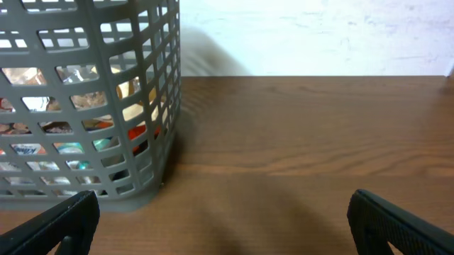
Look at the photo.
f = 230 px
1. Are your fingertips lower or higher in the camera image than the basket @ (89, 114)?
Lower
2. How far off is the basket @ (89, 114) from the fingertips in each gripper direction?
Left: 10.7 centimeters, up: 0.5 centimeters, forward: 9.4 centimeters
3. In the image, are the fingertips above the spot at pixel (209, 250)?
Yes
